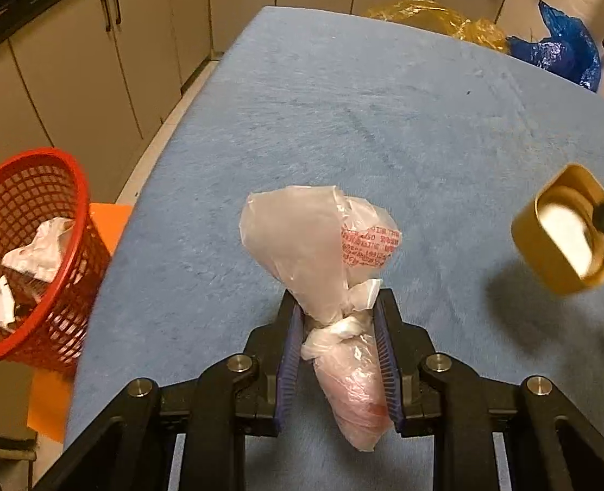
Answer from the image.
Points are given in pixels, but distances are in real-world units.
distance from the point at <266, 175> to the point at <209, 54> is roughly 170.6 centimeters
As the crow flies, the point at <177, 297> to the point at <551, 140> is 42.2 centimeters.
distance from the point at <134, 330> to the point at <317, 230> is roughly 14.1 centimeters
